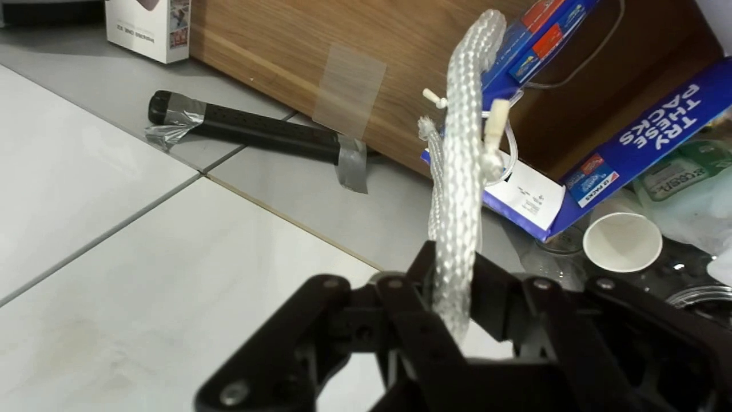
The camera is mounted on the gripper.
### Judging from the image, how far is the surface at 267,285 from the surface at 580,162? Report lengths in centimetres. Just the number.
38.0

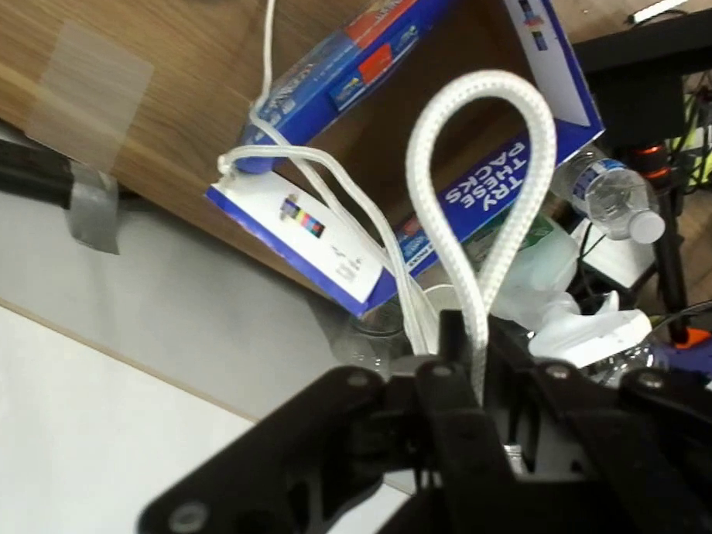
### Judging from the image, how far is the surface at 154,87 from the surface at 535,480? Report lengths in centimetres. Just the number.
60.5

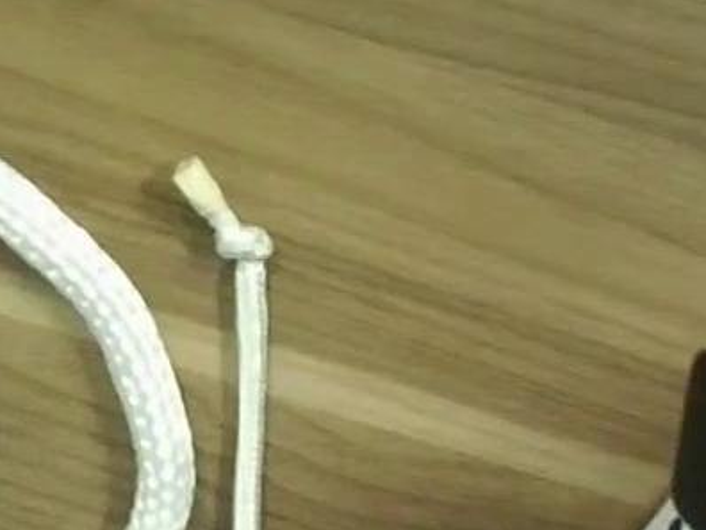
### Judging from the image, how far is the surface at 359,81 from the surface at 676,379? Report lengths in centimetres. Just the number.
10.8

